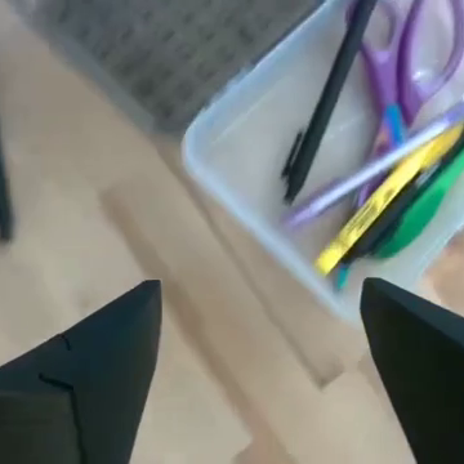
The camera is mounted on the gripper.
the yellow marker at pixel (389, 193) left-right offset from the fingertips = Right: 74 mm
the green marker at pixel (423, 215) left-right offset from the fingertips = Right: 95 mm
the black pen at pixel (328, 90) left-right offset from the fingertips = Right: 42 mm
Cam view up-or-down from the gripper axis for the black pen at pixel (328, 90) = Up
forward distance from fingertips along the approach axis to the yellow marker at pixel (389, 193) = 127 mm
